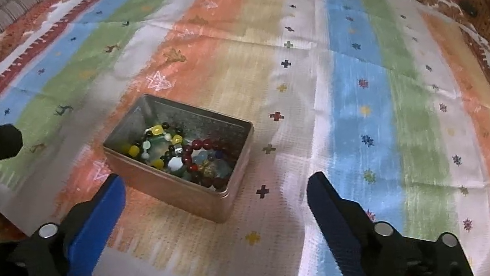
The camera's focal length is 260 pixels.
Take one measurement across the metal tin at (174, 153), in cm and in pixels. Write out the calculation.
True size ~ 11.1 cm
Opposite edges: (160, 199), (191, 105)
Apparent size = sqrt((191 - 160)**2 + (199 - 105)**2) = 99 px
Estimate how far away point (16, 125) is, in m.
0.339
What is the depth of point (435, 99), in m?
0.370
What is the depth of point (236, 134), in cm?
28.7
